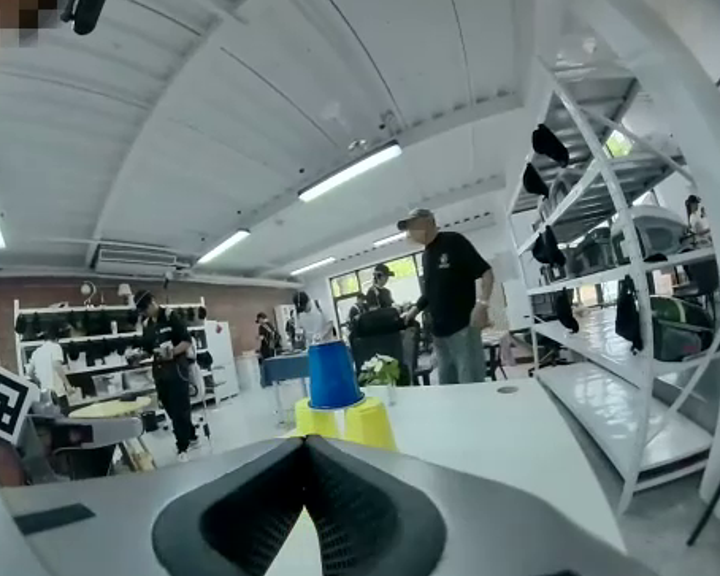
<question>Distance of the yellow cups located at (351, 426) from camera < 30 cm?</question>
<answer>Yes.</answer>
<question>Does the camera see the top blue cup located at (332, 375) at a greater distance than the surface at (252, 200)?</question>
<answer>No.</answer>
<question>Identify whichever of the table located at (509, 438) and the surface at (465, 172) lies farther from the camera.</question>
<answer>surface at (465, 172)</answer>
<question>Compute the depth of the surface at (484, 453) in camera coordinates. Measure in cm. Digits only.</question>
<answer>34.4</answer>
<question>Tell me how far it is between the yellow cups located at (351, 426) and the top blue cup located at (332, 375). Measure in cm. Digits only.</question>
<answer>6.4</answer>
